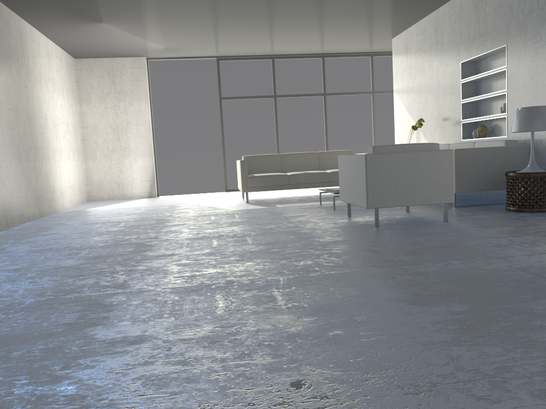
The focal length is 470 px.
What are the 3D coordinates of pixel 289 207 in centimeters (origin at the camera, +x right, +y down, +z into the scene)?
(20, 4, 566)

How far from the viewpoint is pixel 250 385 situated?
1.28 m

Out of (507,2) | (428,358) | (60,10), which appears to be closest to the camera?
(428,358)

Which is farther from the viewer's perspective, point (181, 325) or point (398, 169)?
point (398, 169)

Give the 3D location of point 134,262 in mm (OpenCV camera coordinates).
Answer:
(-872, 367, 2970)

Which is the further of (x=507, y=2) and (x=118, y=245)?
(x=507, y=2)

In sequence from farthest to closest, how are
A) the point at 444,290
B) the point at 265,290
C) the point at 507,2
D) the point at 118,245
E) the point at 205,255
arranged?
the point at 507,2 > the point at 118,245 > the point at 205,255 > the point at 265,290 > the point at 444,290

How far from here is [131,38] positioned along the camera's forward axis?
708 centimetres

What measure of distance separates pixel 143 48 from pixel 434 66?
14.9 feet

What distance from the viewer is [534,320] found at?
1.64m

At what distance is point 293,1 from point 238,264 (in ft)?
13.8

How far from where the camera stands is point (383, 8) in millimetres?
6294

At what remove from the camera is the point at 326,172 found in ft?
21.6

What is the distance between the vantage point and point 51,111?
6786 millimetres

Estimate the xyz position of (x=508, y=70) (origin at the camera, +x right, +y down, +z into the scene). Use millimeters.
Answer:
(2522, -1433, 5055)

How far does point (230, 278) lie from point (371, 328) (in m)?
0.97

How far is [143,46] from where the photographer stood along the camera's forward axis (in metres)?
7.62

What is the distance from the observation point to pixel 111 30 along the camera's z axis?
6.60 metres

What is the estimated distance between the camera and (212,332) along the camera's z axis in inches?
66.6

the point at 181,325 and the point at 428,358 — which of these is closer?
the point at 428,358

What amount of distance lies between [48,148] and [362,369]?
20.7 ft

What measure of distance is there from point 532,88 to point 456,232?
7.52ft

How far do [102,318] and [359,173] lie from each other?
2538mm
